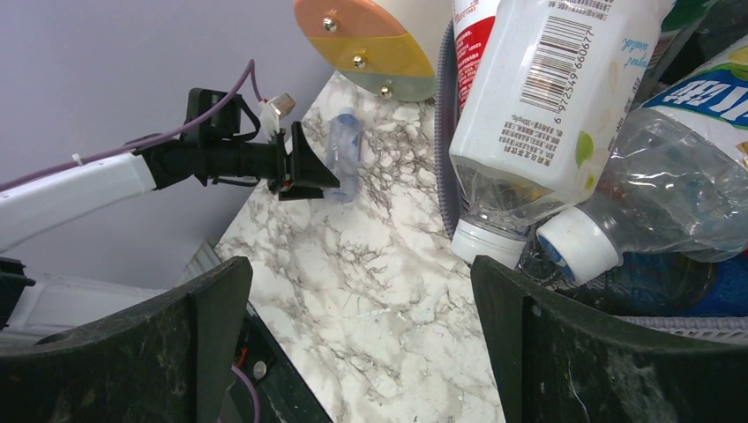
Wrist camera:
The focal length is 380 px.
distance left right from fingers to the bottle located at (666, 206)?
4.6 in right
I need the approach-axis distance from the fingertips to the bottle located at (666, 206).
Approx. 0.5 in
